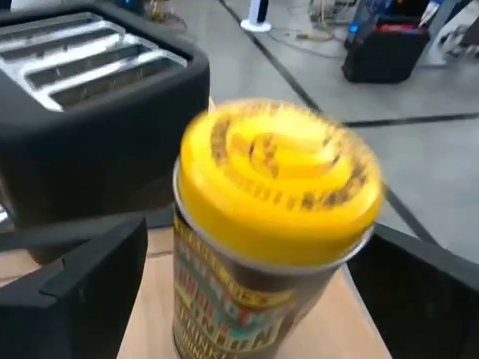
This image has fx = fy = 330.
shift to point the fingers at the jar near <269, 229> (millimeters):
right by 1; up by 24
